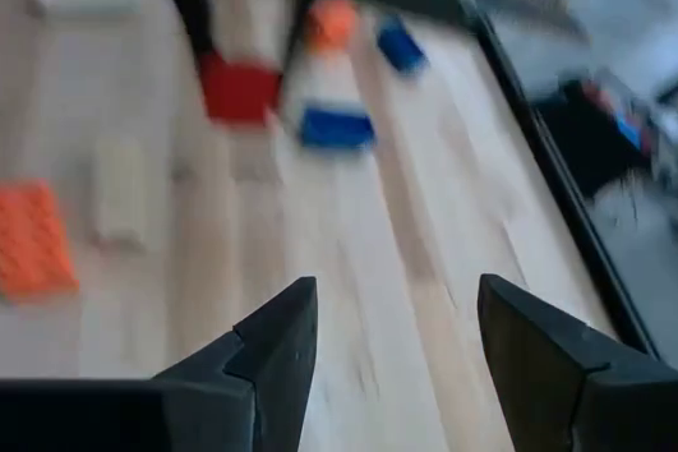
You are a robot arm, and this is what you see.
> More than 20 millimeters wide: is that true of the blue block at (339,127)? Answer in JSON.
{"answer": true}
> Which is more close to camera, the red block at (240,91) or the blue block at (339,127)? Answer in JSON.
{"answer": "red block"}
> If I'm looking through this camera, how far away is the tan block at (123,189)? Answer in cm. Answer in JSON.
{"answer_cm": 26.2}
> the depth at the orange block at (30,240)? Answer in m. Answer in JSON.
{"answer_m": 0.221}
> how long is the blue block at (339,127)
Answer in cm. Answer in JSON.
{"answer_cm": 6.5}
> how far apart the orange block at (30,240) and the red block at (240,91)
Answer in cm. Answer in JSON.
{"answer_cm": 14.3}
